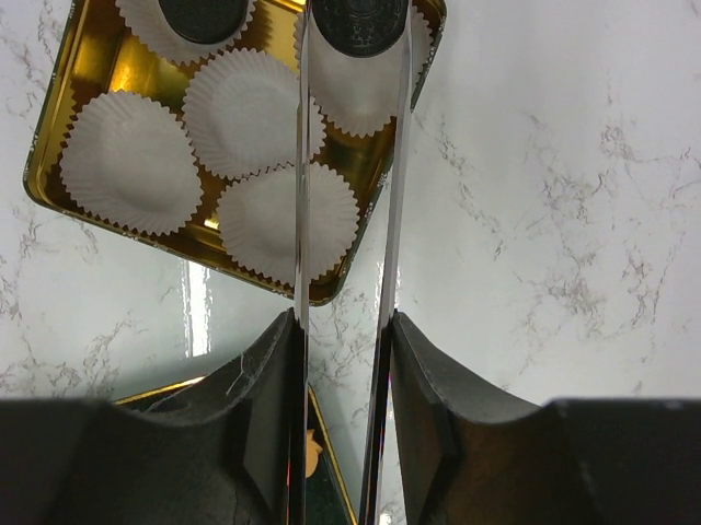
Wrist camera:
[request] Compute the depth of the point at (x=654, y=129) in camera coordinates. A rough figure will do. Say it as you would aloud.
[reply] twenty-seven centimetres
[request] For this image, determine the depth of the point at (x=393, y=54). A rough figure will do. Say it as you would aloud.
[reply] twenty-two centimetres
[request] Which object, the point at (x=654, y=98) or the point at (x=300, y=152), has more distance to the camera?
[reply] the point at (x=654, y=98)
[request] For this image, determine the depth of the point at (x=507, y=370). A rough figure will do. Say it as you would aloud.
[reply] thirty centimetres
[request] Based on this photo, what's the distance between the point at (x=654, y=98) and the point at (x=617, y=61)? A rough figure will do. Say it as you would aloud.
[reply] three centimetres
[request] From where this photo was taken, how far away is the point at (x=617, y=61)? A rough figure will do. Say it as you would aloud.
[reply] twenty-seven centimetres
